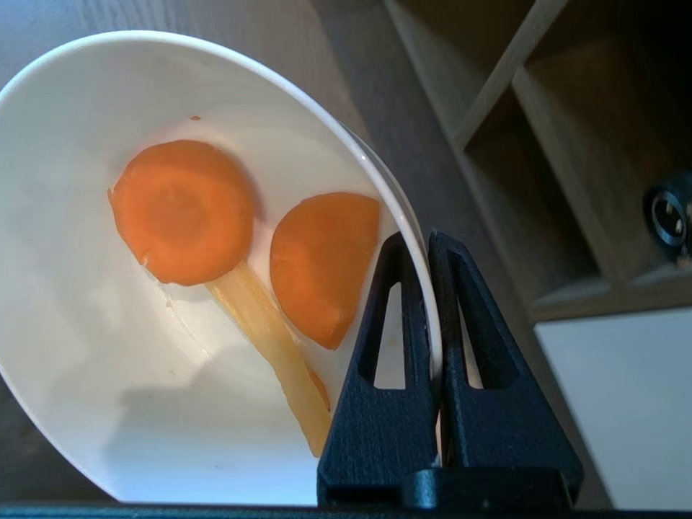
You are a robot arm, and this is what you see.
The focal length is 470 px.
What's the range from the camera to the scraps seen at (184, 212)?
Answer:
The scraps seen at (184, 212) sits about 0.130 meters away.
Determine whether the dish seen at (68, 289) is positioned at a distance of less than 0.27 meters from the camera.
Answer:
Yes
